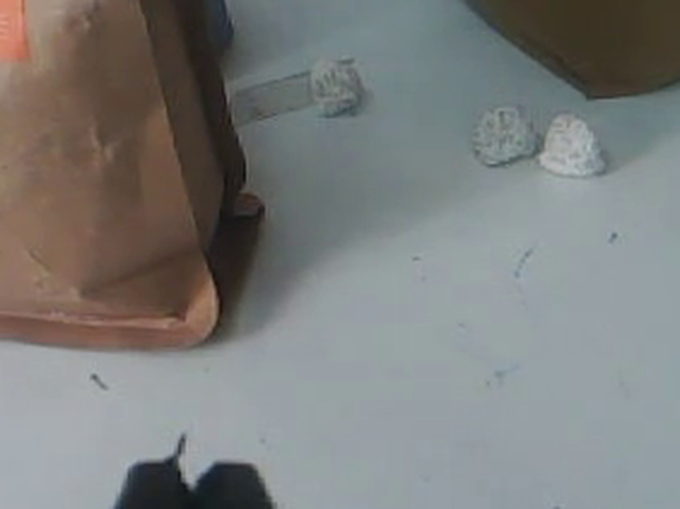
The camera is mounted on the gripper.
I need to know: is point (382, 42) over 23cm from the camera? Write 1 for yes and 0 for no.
1
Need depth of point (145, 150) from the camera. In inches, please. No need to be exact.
Maybe 11in.
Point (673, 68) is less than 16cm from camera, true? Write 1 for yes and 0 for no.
0
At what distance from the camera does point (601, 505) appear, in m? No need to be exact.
Looks like 0.28m.
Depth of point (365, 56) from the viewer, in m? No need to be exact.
0.43m.
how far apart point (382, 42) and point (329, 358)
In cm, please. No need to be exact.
About 16cm apart.
